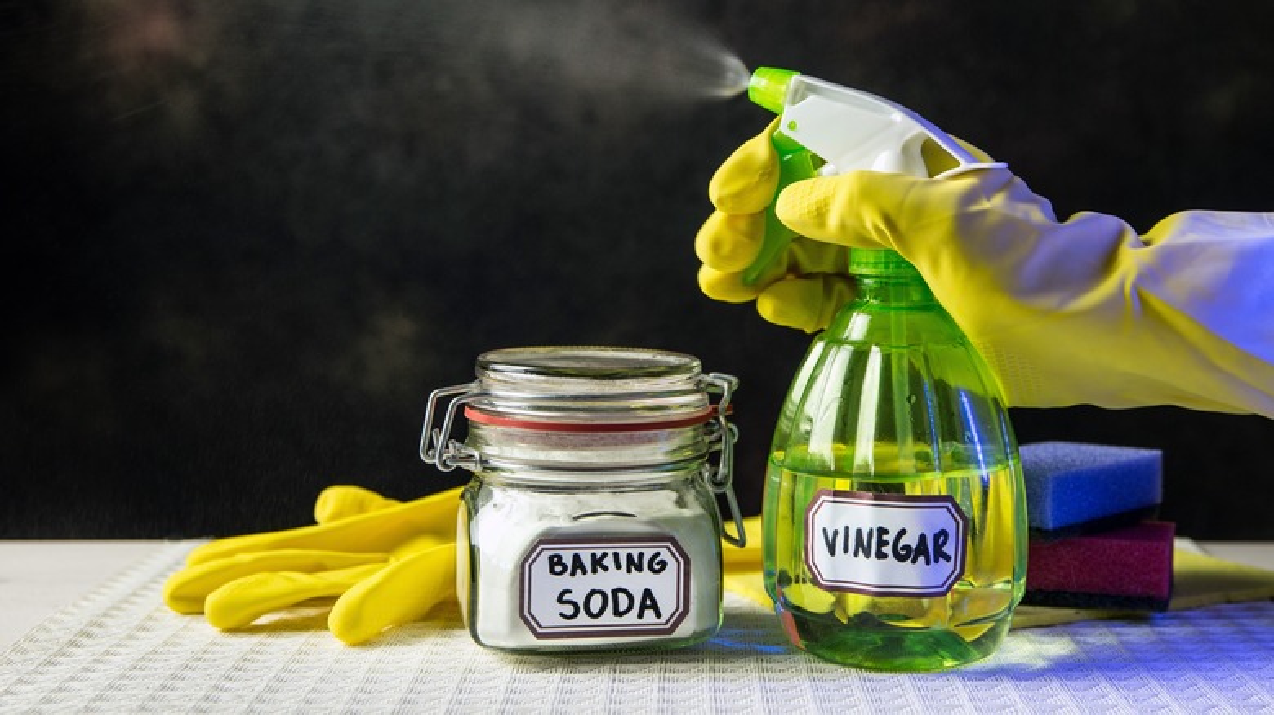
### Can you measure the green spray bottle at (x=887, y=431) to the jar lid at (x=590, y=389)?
Estimated: 11.4 cm.

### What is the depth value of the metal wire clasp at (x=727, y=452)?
Approximately 87.5 cm.

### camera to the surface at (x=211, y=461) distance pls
Roughly 109.8 cm.

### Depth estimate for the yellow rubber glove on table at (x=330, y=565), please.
Looks like 94.4 cm.

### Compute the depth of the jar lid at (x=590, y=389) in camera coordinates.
I'd estimate 83.6 cm.

